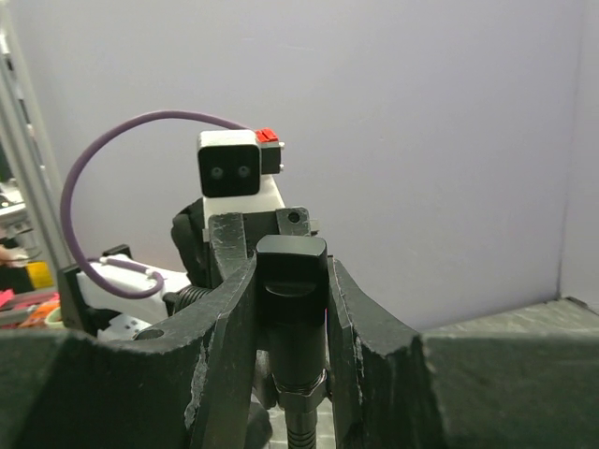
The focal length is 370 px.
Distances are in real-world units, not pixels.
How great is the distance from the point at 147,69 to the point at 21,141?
0.226 m

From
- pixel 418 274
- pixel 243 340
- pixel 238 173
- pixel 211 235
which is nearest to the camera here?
pixel 243 340

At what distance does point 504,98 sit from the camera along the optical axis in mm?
726

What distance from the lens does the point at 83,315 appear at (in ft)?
1.567

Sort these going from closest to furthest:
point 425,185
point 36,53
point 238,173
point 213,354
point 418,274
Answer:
point 213,354 → point 238,173 → point 36,53 → point 425,185 → point 418,274

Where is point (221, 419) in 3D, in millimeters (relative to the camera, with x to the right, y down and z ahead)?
(-19, 43, 80)

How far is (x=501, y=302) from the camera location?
863mm

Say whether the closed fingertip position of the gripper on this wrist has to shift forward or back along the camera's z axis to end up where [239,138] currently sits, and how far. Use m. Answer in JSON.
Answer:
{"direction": "forward", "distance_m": 0.099}

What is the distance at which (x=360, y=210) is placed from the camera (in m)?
0.735

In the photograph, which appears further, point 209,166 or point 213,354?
point 209,166

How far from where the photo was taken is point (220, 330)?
0.081 metres

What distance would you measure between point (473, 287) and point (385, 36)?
568 millimetres

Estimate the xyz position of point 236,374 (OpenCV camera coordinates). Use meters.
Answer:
(-0.018, 0.040, 0.096)

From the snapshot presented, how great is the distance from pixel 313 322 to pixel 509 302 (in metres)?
0.892

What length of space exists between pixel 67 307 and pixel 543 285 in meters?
0.969

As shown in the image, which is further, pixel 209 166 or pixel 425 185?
pixel 425 185

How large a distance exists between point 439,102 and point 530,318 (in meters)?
0.510

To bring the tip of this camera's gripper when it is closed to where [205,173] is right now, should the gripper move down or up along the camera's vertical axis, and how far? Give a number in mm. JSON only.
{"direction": "up", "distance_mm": 51}

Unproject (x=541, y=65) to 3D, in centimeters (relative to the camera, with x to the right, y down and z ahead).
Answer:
(46.5, -31.0, 72.1)

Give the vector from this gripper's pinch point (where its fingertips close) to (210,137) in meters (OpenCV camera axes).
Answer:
(-0.060, -0.076, 0.098)

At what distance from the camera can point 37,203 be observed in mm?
595

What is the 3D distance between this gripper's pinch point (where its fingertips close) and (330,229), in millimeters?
588

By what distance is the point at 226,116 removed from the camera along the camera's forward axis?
0.650m

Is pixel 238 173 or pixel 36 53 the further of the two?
pixel 36 53

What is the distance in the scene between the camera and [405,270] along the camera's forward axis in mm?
792

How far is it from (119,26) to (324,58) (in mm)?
342

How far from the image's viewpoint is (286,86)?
652mm
